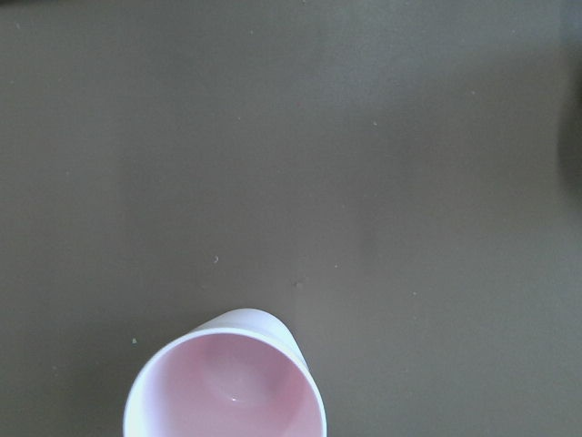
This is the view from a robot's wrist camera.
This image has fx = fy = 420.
Q1. Distance from the spot at (305, 330) to the spot at (547, 38)?
(1) 70.6 cm
(2) 21.8 cm
(3) 39.2 cm
A1. (2)

Q2. Determine whether the spot at (173, 72) is positioned at a distance of less than 51 cm from the camera.
(1) No
(2) Yes
A2. (2)

Q3. How much is the distance from the spot at (307, 253) to the spot at (122, 76)?
(1) 29.8 cm
(2) 14.7 cm
A3. (2)

Q4. The spot at (173, 72) from the spot at (502, 211), distance?
(1) 20.5 cm
(2) 11.8 cm
A4. (1)

Q5. The spot at (525, 299) closer than 40 cm to the lens?
(1) No
(2) Yes
A5. (2)

